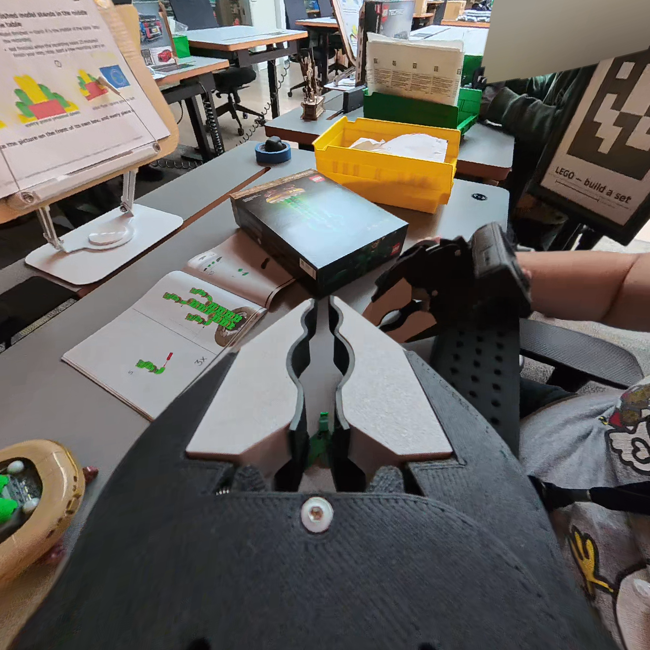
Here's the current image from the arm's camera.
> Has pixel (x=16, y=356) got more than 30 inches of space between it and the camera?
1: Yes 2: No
2
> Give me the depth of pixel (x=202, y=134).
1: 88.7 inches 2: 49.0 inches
1
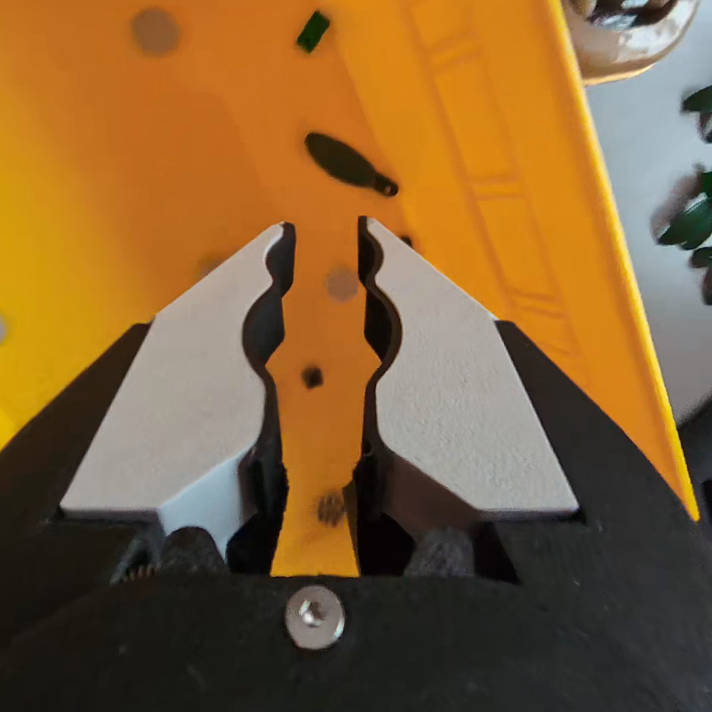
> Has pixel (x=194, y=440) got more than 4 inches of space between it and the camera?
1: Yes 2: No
2
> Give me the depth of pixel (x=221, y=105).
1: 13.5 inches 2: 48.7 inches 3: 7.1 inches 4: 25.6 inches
3
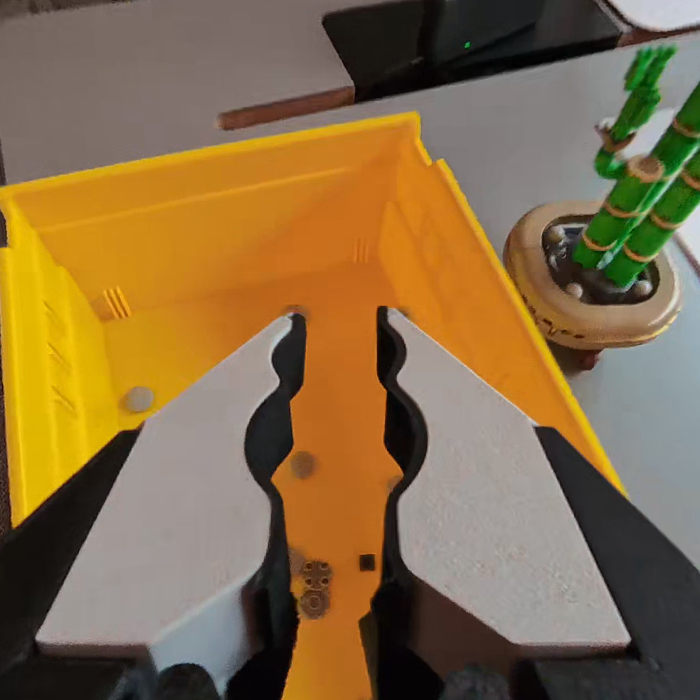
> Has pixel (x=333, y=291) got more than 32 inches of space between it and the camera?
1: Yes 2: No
2
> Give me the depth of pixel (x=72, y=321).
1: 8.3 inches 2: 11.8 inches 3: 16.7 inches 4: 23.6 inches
2
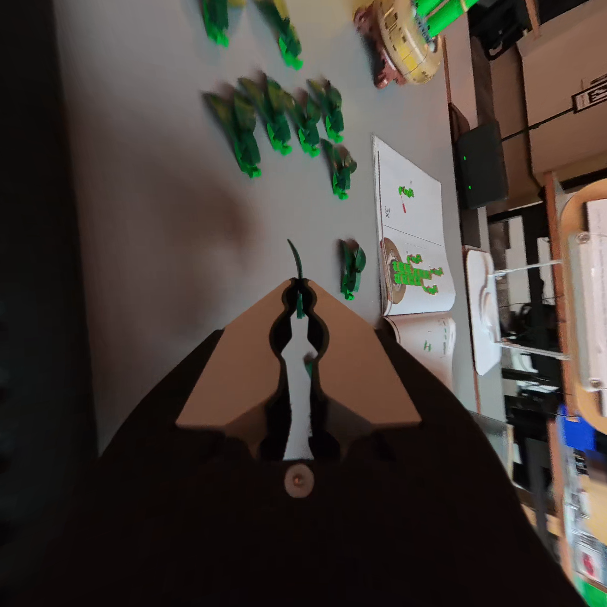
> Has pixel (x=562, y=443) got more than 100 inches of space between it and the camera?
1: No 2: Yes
1
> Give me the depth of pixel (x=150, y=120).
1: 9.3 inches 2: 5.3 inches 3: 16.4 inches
2
